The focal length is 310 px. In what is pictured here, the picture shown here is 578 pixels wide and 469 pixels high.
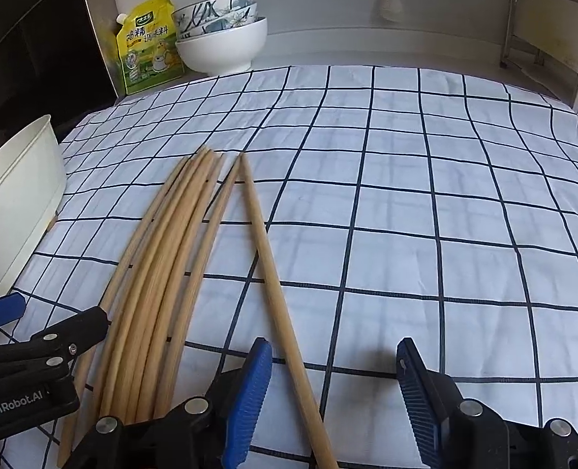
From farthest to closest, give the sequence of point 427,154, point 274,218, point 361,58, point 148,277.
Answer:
point 361,58 > point 427,154 > point 274,218 > point 148,277

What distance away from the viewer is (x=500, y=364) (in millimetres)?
100

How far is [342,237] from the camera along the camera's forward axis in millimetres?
162

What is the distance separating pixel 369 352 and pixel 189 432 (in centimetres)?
8.0

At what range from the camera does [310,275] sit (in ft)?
0.49

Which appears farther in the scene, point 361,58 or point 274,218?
point 361,58

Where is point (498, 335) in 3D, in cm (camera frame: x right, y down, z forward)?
(9.1, 4.2, 10.9)

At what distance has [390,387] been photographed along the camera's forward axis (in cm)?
10.6

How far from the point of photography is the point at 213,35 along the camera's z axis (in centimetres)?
33.4

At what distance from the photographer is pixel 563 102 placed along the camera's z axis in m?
0.23

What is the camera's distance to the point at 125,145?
308 mm

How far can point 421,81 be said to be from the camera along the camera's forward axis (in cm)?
26.7

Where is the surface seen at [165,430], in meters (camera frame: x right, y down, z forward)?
(-0.034, 0.048, 0.064)

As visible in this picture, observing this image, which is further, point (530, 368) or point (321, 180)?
point (321, 180)

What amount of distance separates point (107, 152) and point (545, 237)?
0.41 metres

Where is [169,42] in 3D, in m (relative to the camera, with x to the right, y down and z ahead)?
(-0.216, -0.335, 0.439)

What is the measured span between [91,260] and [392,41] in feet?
1.59

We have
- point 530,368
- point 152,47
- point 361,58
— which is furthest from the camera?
point 152,47

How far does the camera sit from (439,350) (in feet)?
0.36

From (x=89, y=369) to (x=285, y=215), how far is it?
0.14 m

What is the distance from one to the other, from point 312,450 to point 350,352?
0.142ft

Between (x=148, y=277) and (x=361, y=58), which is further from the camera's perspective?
(x=361, y=58)

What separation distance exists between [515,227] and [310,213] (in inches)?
4.80
